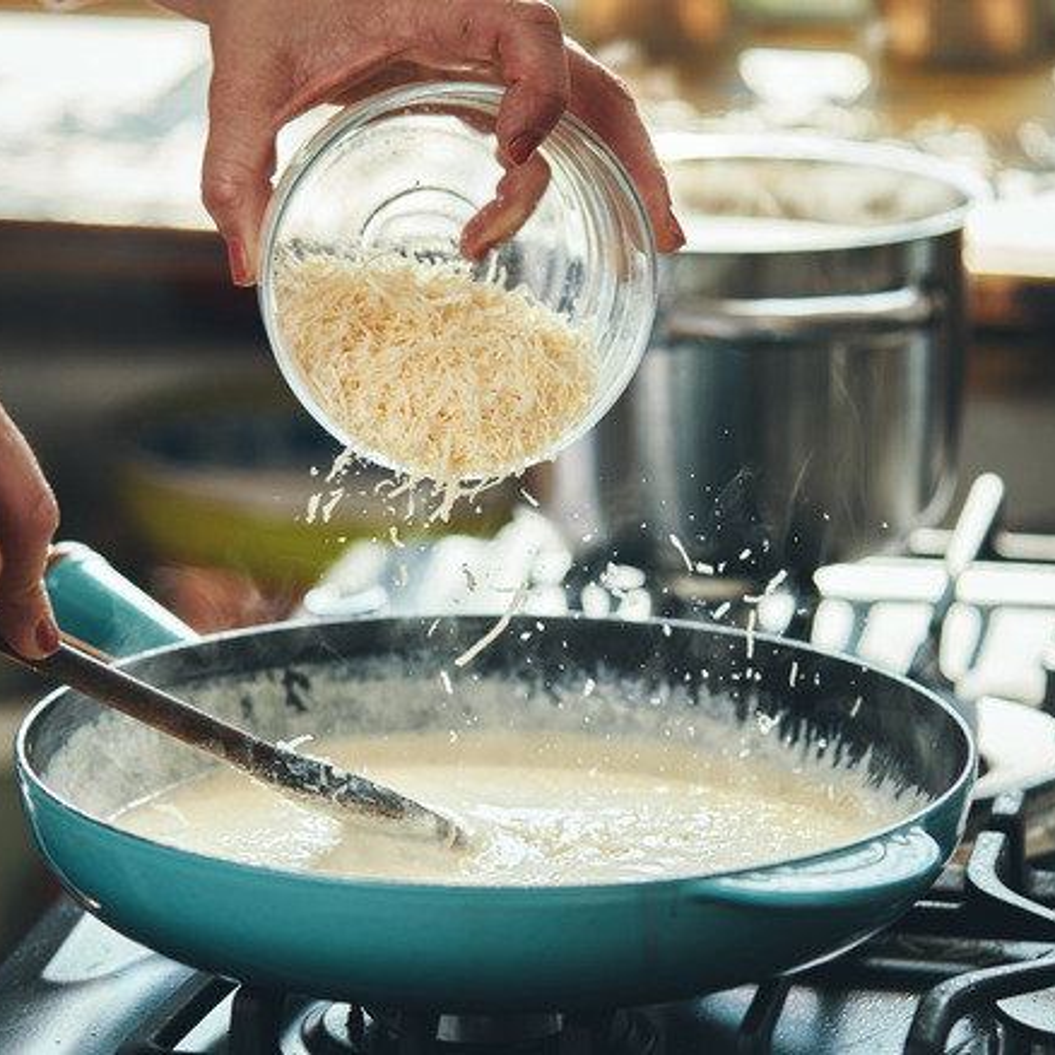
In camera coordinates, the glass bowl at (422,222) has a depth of 1189 mm.
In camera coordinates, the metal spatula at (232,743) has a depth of 1012 mm.
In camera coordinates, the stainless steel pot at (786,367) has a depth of 1269 mm.
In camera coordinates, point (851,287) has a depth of 1259 mm.
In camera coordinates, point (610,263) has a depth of 1159 mm.
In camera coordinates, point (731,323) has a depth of 1264 mm.
